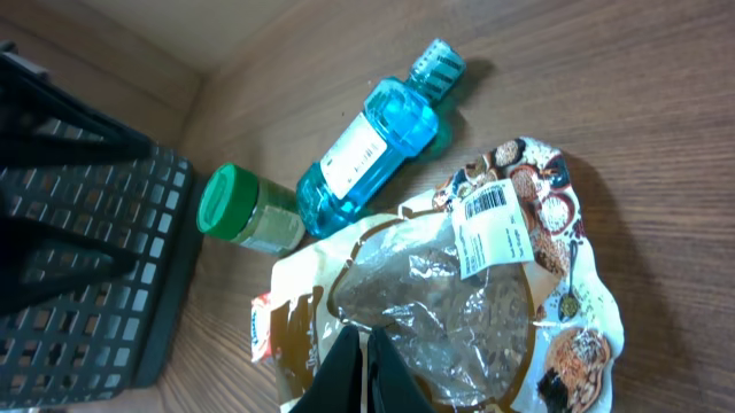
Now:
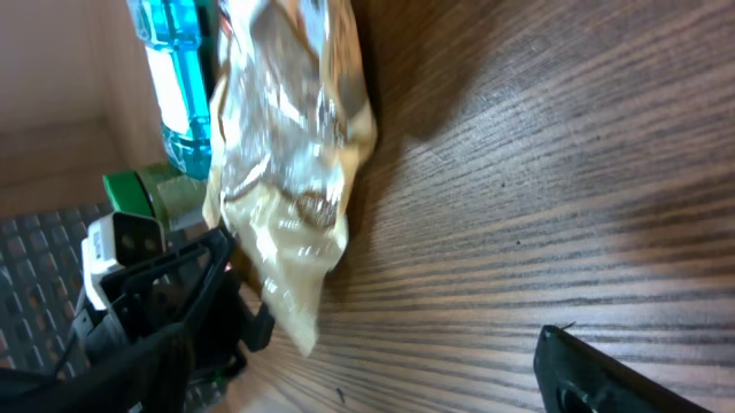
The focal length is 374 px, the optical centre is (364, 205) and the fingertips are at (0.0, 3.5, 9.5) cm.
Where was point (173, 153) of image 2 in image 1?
[312, 199]
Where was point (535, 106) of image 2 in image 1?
out of view
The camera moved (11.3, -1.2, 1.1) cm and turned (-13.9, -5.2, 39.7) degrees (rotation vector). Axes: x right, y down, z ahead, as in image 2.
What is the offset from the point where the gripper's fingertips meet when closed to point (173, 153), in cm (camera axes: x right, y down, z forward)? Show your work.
Match in image 1: (312, 199)
Lens distortion: small
With the camera's turn undone = (312, 199) rotated by (13.9, 5.2, -39.7) degrees = (321, 138)
Disparity in x = 321 - 173 = 148 px
Pixels from centre = 321 - 364 = -43 px
Depth = (focal length * move right - pixels from centre * move ahead) / disparity = (374 * 11.3 - (-43) * 1.1) / 148 = (4226.2 - (-47.3)) / 148 = 4273.5 / 148 = 28.9 cm
Right of the camera = (x - centre x) * depth / focal length = (173 - 364) * 28.9 / 374 = -14.8 cm
Down from the camera = (y - centre y) * depth / focal length = (153 - 205) * 28.9 / 374 = -4.0 cm
From the fingertips = (right, down, depth) - fingertips = (-14.8, -4.0, 28.9) - (0.0, 3.5, 9.5) = (-14.8, -7.5, 19.4) cm
Between the fingers? no
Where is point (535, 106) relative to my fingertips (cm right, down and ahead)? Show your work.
Match in image 1: out of view, so can't triangulate
Estimated depth: about 10.4 cm
Right of the camera = (x - centre x) * depth / focal length = (535 - 364) * 10.4 / 374 = 4.8 cm
Down from the camera = (y - centre y) * depth / focal length = (106 - 205) * 10.4 / 374 = -2.8 cm
From the fingertips = (right, down, depth) - fingertips = (4.8, -2.8, 10.4) - (0.0, 3.5, 9.5) = (4.8, -6.3, 0.9) cm
Between the fingers? no
